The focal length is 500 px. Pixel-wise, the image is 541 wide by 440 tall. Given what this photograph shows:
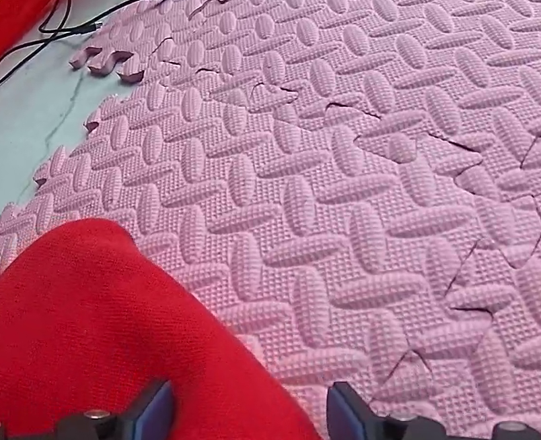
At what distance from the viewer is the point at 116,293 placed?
15.7 cm

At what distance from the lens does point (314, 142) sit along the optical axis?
0.254m

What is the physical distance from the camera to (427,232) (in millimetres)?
200

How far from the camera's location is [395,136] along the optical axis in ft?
0.776

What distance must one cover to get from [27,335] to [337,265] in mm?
124

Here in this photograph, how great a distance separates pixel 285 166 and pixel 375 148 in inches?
1.79

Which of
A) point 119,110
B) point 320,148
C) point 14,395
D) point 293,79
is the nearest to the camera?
point 14,395

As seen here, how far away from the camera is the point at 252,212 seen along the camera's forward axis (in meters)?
0.239

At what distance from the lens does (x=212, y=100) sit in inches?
12.10

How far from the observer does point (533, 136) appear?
0.209 meters

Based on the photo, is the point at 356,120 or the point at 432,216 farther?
the point at 356,120

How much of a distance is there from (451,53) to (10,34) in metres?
0.555

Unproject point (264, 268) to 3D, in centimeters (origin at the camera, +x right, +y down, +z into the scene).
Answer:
(-0.3, 2.1, 21.8)

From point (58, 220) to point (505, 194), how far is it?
25.2cm

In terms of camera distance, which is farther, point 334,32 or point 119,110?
point 119,110

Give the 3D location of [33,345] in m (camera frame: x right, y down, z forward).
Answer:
(-0.079, 0.041, 0.151)

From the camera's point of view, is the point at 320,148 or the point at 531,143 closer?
the point at 531,143

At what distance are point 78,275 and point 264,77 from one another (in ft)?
0.606

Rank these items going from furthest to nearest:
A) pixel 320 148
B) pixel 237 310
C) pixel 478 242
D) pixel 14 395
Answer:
1. pixel 320 148
2. pixel 237 310
3. pixel 478 242
4. pixel 14 395

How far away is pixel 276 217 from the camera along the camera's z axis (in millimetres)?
232

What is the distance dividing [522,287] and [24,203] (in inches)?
12.82

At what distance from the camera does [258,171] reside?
0.836ft

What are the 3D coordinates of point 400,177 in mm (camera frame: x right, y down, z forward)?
(59, -20, 222)
